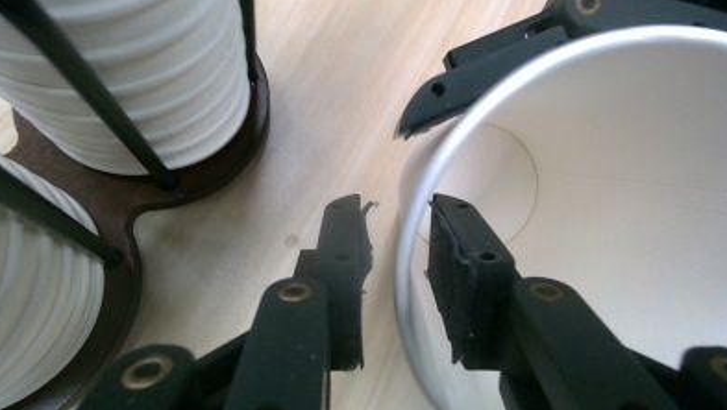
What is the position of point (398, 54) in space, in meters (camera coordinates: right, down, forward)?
(0.020, -0.086, 0.228)

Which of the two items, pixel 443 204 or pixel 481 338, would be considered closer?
pixel 481 338

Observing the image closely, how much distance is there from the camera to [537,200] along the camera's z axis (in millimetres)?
196

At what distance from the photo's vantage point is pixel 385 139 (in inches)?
8.29

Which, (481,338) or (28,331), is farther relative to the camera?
(28,331)

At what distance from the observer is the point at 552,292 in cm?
7.0

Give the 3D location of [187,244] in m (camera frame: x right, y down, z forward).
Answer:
(-0.078, 0.018, 0.175)

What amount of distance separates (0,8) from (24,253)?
2.51 inches

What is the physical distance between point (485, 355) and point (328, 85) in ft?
0.553

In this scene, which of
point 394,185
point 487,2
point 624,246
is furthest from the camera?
point 487,2

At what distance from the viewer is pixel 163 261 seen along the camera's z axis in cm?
17.1

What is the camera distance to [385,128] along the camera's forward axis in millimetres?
213

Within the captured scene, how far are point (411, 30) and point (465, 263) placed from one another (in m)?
0.195

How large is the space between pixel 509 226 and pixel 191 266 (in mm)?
151

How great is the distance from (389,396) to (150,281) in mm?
114

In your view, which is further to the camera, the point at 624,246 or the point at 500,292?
the point at 624,246

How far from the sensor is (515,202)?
20.0 centimetres

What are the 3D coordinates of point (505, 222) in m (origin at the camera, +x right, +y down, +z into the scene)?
(0.071, 0.009, 0.201)

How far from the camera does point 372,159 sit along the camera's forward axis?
0.206m

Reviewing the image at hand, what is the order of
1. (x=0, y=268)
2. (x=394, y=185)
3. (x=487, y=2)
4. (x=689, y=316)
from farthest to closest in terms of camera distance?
(x=487, y=2)
(x=394, y=185)
(x=689, y=316)
(x=0, y=268)

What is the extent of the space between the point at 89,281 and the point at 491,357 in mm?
138

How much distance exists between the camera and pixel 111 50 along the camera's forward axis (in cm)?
10.0

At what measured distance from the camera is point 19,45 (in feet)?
0.301
